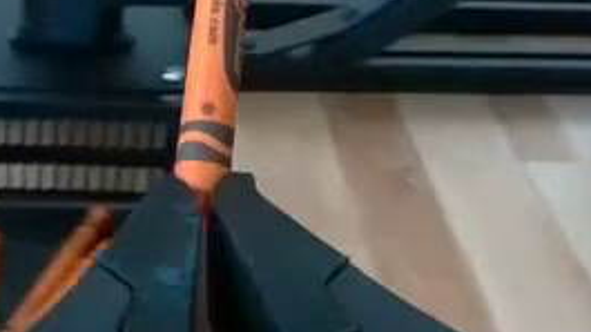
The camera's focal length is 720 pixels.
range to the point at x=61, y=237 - 0.304 metres
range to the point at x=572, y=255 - 0.368 metres
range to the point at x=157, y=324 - 0.063 metres
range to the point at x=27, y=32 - 0.343 metres
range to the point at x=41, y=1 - 0.332 metres
